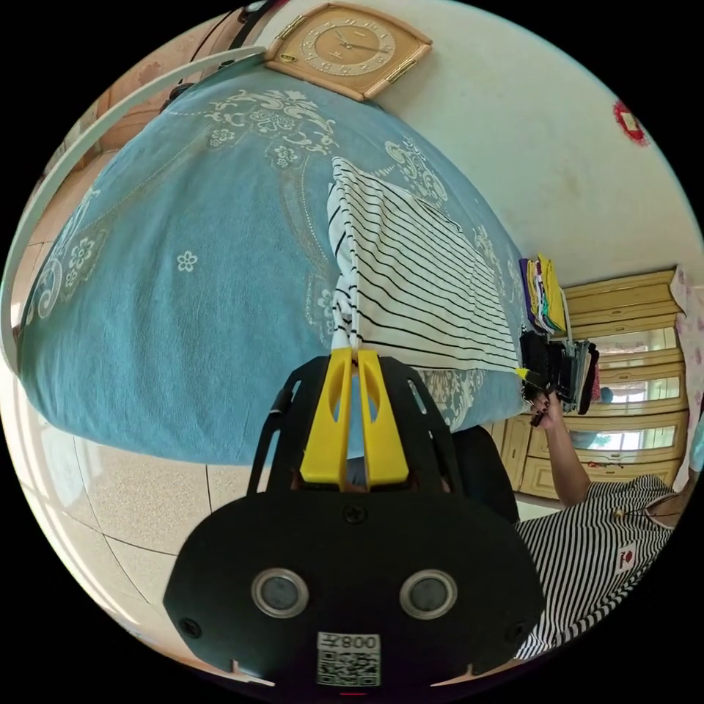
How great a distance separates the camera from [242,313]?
0.21 m

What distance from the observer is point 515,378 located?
698 millimetres

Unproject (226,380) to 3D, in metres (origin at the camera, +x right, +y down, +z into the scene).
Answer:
(-0.136, 0.024, 0.193)

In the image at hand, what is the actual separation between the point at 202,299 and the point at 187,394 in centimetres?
10.1

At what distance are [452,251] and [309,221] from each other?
38.4cm

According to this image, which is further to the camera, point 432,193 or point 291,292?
point 432,193

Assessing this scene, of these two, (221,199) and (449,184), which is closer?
(221,199)

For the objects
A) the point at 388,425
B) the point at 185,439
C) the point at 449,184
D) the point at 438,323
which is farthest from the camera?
the point at 449,184

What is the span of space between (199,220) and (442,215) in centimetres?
55.9

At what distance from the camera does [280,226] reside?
0.23 meters

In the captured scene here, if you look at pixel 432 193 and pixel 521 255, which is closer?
pixel 432 193

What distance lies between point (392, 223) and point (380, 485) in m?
0.42

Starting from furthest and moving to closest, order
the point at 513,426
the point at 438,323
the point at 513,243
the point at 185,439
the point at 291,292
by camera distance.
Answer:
the point at 513,426 > the point at 513,243 > the point at 438,323 > the point at 291,292 > the point at 185,439

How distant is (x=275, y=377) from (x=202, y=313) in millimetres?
108

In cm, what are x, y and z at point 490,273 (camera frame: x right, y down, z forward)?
(49.3, -31.1, 61.8)

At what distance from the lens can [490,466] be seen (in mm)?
417

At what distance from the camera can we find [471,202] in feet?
2.09

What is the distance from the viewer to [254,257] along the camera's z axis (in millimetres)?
214

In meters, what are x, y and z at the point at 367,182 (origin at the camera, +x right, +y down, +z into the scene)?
(0.024, -0.335, 0.309)

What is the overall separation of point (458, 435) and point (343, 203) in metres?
0.55

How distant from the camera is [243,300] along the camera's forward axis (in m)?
0.21

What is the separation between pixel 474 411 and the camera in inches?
18.34

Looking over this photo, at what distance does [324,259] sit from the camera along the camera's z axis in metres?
0.27
